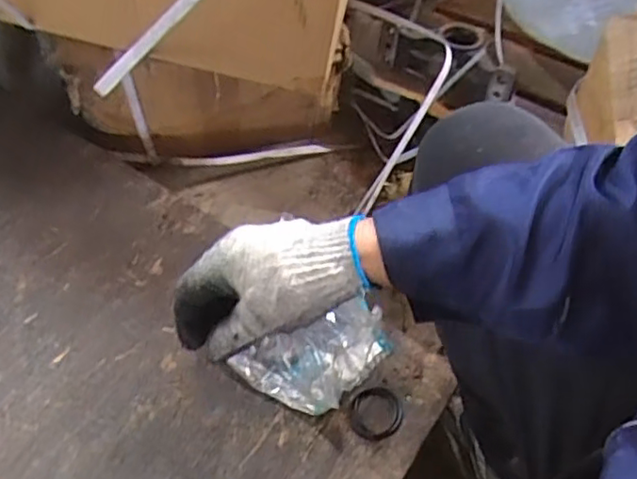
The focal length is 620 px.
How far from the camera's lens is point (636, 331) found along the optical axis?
1.135 ft

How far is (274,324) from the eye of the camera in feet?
1.252

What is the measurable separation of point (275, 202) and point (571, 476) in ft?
2.383

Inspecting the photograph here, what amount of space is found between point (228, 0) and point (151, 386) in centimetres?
48.2

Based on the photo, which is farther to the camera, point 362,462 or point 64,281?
point 64,281

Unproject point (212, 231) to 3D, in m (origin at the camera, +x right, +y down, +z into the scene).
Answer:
(-0.141, -0.011, 0.822)

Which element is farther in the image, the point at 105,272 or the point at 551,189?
the point at 105,272

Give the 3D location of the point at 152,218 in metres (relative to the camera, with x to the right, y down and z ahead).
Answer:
(-0.227, -0.029, 0.843)

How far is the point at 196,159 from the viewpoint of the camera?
3.349ft

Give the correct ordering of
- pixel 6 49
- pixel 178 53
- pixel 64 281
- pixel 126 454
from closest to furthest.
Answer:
pixel 126 454 → pixel 64 281 → pixel 178 53 → pixel 6 49

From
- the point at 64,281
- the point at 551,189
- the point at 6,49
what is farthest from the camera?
the point at 6,49

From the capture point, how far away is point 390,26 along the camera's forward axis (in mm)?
1101

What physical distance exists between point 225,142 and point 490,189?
0.753m

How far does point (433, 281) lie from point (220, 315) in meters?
0.141

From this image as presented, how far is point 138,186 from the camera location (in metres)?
0.870

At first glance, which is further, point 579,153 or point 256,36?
point 256,36

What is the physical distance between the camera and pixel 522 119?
479 mm

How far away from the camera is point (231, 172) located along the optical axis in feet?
3.510

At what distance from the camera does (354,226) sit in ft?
1.249

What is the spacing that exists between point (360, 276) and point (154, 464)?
1.272 feet

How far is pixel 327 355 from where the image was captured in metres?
0.705

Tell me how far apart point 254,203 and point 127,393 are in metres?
0.432

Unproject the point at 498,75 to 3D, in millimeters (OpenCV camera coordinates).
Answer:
(298, -270, 1017)
